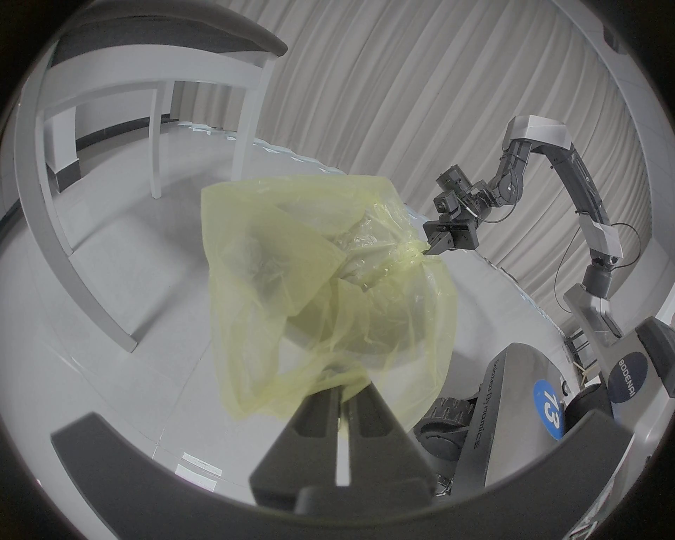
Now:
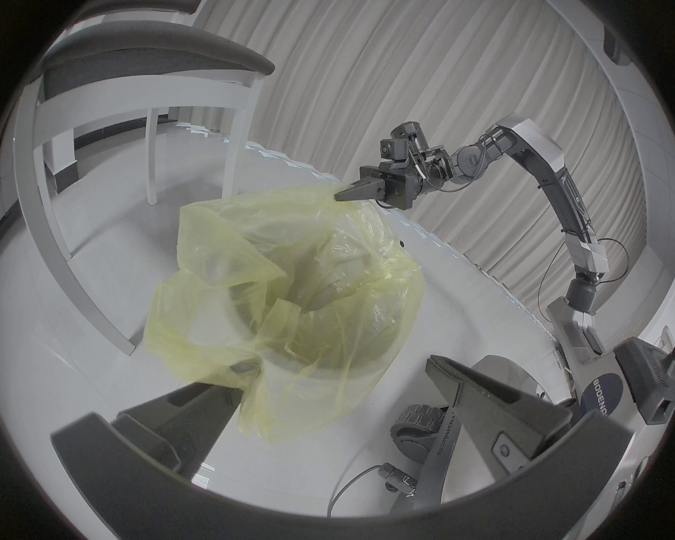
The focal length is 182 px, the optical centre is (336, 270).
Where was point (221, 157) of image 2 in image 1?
[226, 153]
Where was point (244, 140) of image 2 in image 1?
[253, 127]
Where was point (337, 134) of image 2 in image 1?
[342, 127]
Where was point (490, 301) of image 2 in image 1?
[501, 294]
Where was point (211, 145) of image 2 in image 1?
[215, 141]
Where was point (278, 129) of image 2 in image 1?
[282, 124]
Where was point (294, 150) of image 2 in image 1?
[299, 145]
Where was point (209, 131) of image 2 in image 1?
[211, 129]
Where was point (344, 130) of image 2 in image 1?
[349, 124]
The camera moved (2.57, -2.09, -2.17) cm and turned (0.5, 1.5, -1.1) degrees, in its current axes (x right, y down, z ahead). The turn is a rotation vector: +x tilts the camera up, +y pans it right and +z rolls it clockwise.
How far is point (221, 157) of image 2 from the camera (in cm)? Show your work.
Match in image 1: (226, 153)
Lens distortion: too large to triangulate
Depth by eye ≈ 85.9 cm
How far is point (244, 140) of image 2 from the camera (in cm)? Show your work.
Match in image 1: (253, 127)
Lens distortion: too large to triangulate
Depth by eye ≈ 27.8 cm
